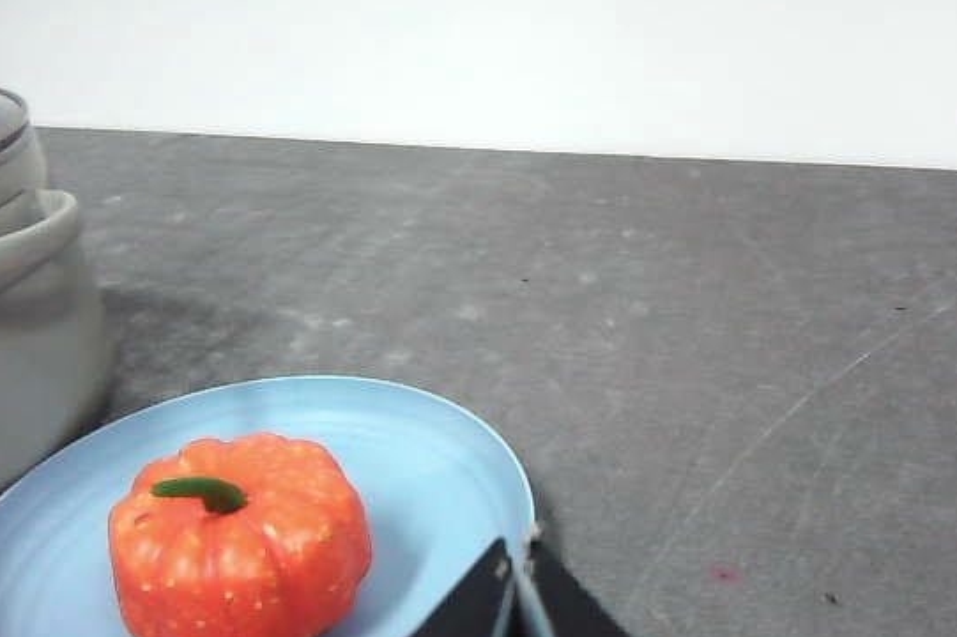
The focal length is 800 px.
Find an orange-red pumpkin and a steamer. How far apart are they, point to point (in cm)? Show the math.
Orange-red pumpkin: pixel (239, 552), depth: about 23.2 cm
Steamer: pixel (0, 337), depth: about 28.2 cm
Difference in the image plane: about 12.1 cm
Depth difference = 28.2 - 23.2 = 5.0 cm
Straight-line distance = sqrt(difference in the image plane^2 + depth difference^2) = sqrt(12.1^2 + 5.0^2) = 13.1 cm
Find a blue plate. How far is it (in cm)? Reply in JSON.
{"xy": [414, 450], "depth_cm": 34.7}
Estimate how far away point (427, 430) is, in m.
0.350
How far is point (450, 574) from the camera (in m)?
0.293
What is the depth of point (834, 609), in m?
0.279
